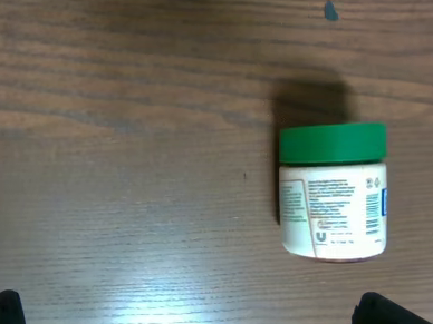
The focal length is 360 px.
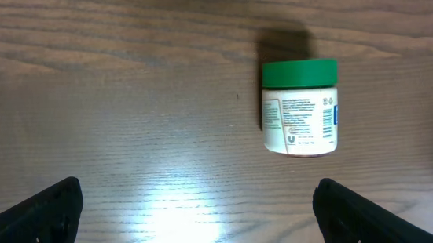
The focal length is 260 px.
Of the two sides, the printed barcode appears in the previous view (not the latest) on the right.
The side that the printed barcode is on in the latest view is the right.
